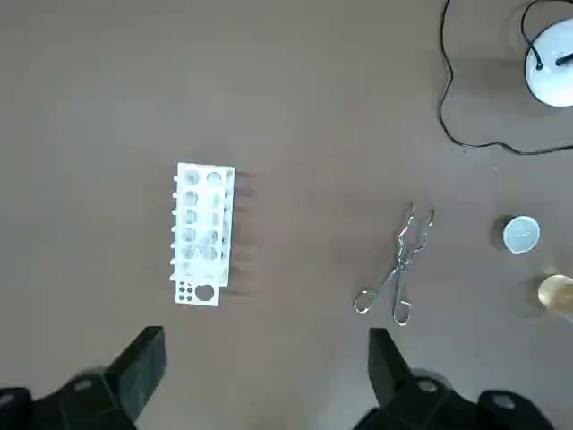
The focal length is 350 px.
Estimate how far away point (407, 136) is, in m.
0.612
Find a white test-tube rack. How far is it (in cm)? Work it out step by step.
Pixel: (203, 234)
Edges: (197, 304), (206, 165)
Size in the image = √((206 − 197)² + (304 − 165)²) = 139 px
Actual size ≈ 22.3 cm
Depth = focal length × actual size ÷ size in the image = 350 × 22.3 ÷ 139 = 56.2 cm
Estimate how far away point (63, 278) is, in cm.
65.1
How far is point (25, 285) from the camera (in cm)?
65.2
